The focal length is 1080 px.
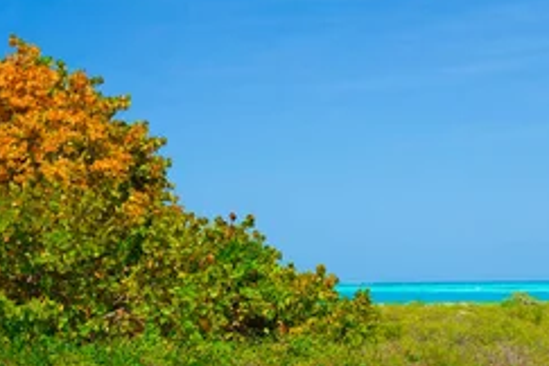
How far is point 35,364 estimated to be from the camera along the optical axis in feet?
49.8

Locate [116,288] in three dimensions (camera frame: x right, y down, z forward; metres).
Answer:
(-2.84, 1.88, 19.52)

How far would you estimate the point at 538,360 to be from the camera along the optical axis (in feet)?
55.1

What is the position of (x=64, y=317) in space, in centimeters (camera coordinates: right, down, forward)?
(-360, 230, 1862)

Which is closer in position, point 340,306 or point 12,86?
point 340,306

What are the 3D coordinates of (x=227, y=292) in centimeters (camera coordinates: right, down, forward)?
(-86, 199, 1974)

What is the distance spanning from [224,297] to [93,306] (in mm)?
2324

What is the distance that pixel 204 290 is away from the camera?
19353mm

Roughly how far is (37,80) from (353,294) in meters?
8.84

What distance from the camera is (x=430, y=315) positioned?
84.1 ft

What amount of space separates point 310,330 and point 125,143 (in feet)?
24.9

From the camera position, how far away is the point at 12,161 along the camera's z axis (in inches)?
900

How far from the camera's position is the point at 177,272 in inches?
785

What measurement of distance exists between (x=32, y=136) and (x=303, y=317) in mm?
7560

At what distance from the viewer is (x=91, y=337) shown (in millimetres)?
18850

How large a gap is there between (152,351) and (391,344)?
462 centimetres

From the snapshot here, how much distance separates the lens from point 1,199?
2045 cm

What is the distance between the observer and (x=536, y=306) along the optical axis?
82.8 feet

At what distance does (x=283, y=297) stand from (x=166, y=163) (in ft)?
22.9

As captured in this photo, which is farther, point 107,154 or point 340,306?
point 107,154
